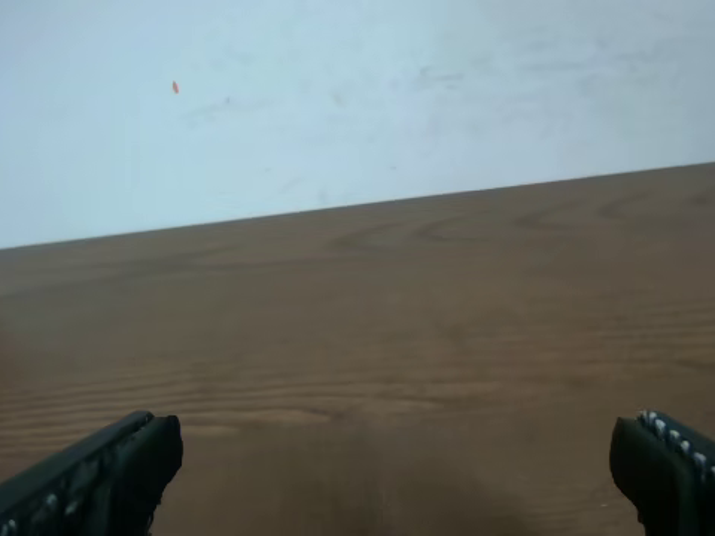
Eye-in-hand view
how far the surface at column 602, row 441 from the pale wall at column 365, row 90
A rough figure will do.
434 millimeters
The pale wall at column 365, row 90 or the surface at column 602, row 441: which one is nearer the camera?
The surface at column 602, row 441
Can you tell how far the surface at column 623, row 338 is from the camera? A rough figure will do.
342 millimeters
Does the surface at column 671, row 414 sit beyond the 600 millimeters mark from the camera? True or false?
False
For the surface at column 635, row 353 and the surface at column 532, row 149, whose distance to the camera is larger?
The surface at column 532, row 149
